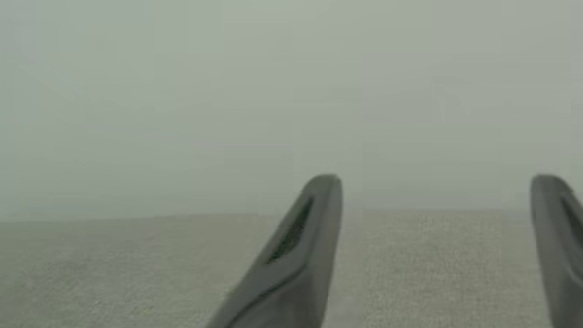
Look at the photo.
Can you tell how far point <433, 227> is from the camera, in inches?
about 16.9 inches
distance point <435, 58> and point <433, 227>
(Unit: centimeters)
about 23.4 centimeters
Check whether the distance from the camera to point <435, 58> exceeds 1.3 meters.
no
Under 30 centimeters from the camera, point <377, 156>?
no
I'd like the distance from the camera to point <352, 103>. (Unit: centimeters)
about 63.9 centimeters
